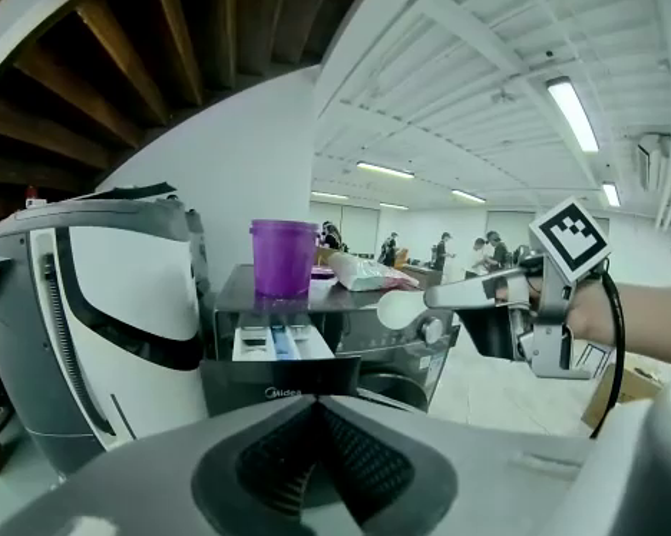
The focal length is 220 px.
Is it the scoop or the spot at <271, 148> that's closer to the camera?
scoop
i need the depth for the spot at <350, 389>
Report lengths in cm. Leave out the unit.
26
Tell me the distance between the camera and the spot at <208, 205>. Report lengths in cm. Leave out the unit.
150
